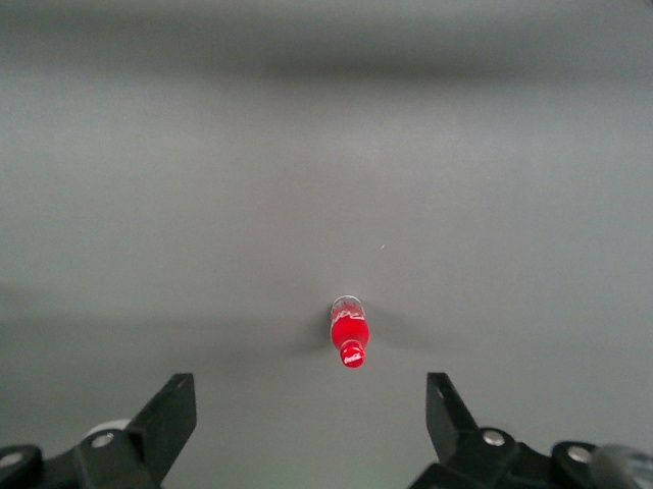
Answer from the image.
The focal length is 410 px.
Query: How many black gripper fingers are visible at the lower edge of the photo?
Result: Two.
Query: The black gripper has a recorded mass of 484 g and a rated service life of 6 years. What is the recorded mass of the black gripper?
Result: The recorded mass of the black gripper is 484 g.
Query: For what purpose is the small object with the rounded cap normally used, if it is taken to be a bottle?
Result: A bottle is normally used to hold a drink or another liquid.
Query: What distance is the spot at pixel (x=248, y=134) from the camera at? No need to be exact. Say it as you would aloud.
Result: Sixty centimetres.
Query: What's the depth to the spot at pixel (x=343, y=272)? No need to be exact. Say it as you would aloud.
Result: Sixty-three centimetres.
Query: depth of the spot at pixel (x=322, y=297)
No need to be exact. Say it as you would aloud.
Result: Sixty-four centimetres.
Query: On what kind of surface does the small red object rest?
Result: A plain grey surface.
